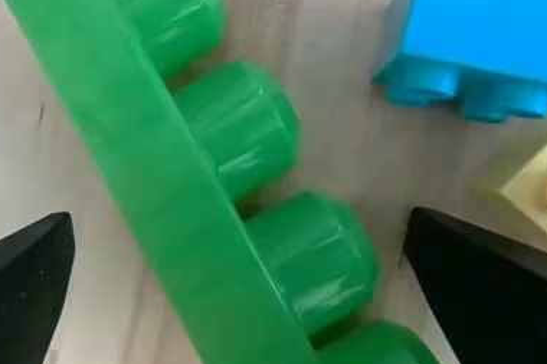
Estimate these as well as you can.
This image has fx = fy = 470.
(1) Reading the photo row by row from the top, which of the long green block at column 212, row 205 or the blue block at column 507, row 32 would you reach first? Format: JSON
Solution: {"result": "the blue block"}
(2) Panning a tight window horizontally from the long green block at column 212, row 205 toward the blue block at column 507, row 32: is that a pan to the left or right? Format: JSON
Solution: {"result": "right"}
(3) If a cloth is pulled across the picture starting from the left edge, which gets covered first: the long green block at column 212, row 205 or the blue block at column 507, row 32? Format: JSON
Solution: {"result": "the long green block"}
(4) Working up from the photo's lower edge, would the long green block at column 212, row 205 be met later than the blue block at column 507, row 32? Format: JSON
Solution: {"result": "no"}
